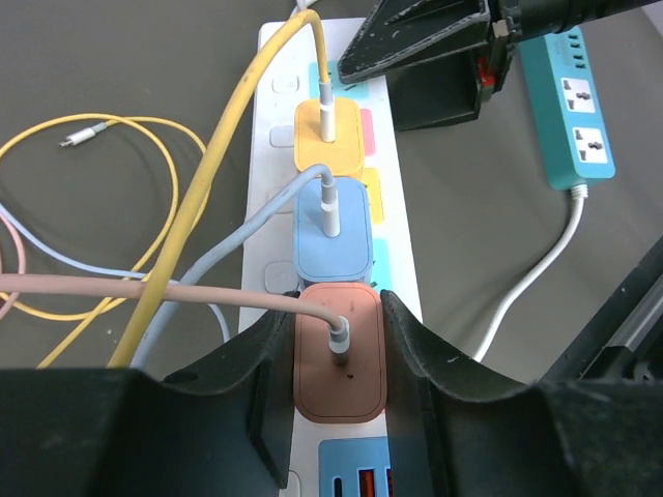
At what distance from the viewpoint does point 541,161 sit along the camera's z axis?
378 mm

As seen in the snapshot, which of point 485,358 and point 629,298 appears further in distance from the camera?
point 629,298

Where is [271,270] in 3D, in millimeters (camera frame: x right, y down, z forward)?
(-31, 10, 194)

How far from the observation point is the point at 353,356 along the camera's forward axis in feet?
0.408

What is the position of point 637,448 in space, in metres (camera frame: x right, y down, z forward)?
(0.023, 0.015, 0.031)

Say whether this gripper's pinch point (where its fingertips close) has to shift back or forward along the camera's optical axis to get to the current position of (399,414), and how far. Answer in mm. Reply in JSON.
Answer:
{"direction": "back", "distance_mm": 49}

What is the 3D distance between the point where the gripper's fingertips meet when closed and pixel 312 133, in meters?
0.065

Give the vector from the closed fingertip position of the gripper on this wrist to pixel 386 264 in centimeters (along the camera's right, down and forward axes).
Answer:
(2.1, -1.2, 3.0)

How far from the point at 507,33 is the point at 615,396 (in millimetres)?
238

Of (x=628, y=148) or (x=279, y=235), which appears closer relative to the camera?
(x=279, y=235)

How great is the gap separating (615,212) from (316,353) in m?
0.396

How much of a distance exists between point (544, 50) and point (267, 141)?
0.305 m

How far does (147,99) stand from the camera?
0.908 ft

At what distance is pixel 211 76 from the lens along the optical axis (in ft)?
0.968

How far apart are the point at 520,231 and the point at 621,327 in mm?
136

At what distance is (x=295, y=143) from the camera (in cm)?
15.6

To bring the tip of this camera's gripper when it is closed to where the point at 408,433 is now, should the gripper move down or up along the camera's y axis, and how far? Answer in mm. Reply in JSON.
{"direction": "down", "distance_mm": 21}

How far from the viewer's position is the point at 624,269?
0.383 metres

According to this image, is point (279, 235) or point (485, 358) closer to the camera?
point (279, 235)

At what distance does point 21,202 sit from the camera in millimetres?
241

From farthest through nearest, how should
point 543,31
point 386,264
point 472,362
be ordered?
point 543,31 > point 386,264 > point 472,362

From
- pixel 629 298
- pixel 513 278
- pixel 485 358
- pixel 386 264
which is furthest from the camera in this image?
pixel 629 298

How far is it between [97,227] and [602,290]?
414 mm

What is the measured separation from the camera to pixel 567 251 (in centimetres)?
36.5

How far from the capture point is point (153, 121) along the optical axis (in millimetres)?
275

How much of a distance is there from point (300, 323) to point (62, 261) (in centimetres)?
19.1

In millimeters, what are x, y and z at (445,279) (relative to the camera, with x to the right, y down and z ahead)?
(86, 24, 320)
